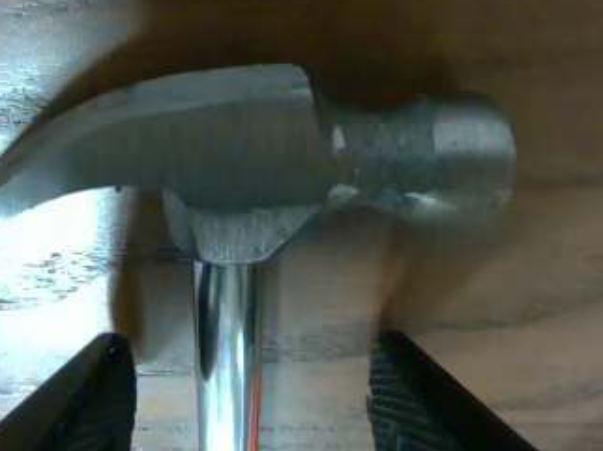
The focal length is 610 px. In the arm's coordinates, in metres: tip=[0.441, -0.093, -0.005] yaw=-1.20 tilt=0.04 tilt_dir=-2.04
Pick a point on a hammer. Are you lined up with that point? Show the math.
Hammer: pixel (257, 154)
Where the gripper would land: (240, 373)
Gap right in the image: about 0.001 m
Gap up in the image: about 0.045 m
Image right, in the arm's axes = (cos(yaw), sin(yaw)) = (cos(-1.20), sin(-1.20)) = (0.362, -0.932)
Image up, in the arm's axes = (-sin(yaw), cos(yaw)) = (0.932, 0.362)
Move = gap right * image right + gap up * image up = 0.001 * (0.362, -0.932) + 0.045 * (0.932, 0.362) = (0.042, 0.015) m
New position = tip + move = (0.441, -0.093) + (0.042, 0.015) = (0.483, -0.078) m
Length of the move = sqrt(0.042^2 + 0.015^2) = 0.045 m
Lined up (within 0.02 m)? 0.045 >= 0.02, so no
